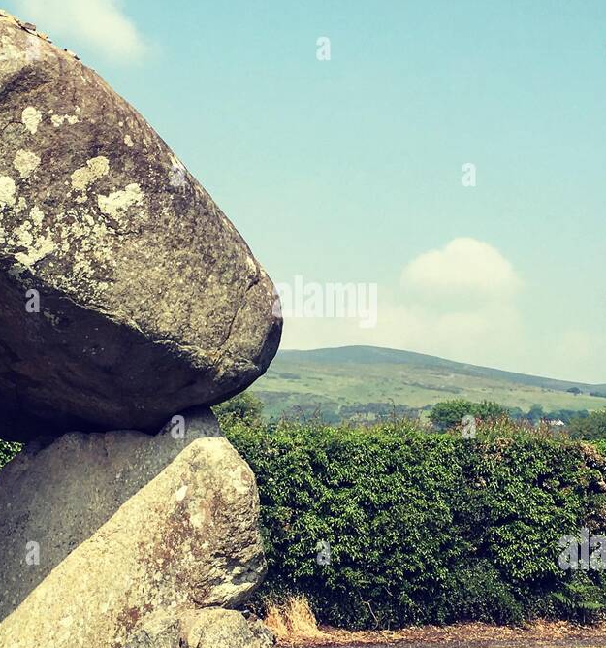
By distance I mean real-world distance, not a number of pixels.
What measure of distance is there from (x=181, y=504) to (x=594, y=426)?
65.7 meters

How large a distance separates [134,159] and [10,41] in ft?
4.73

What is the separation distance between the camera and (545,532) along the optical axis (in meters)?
22.6

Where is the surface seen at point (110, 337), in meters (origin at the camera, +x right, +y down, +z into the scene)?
(-1.75, 0.12, 9.52)

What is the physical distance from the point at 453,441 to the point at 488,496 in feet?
4.50

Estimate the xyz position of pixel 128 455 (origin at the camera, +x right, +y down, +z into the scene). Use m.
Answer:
(-1.78, 1.35, 10.71)

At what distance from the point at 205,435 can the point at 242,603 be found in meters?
1.74

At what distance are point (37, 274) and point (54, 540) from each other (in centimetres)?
303

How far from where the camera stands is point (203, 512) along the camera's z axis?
10.1 metres

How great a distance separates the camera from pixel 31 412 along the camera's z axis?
1119 cm

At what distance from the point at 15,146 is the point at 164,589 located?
4302 millimetres

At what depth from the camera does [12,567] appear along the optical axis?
10668 mm

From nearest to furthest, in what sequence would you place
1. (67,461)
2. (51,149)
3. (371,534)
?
(51,149) < (67,461) < (371,534)

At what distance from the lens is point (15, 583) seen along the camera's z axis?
10530 millimetres

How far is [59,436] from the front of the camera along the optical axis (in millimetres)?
11346

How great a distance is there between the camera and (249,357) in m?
10.4

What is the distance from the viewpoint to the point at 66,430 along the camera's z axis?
11283 millimetres

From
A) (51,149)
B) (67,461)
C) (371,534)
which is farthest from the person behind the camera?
(371,534)

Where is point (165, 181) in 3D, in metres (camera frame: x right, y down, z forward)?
(-1.26, -1.30, 9.64)

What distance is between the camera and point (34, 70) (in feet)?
30.1

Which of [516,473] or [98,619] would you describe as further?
[516,473]

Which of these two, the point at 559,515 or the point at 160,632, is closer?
the point at 160,632
